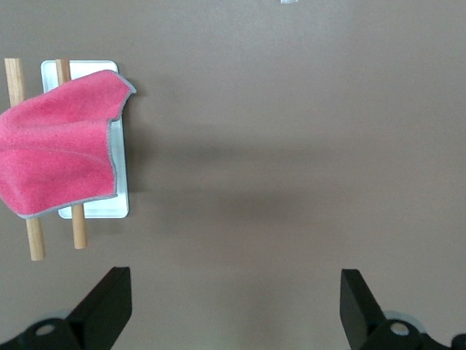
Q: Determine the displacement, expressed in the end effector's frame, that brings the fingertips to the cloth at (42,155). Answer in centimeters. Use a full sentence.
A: The hand-frame displacement from the fingertips to the cloth at (42,155) is 23.6 centimeters to the left, 2.6 centimeters up and 23.7 centimeters forward.
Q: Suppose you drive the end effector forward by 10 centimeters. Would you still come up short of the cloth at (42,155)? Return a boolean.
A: true
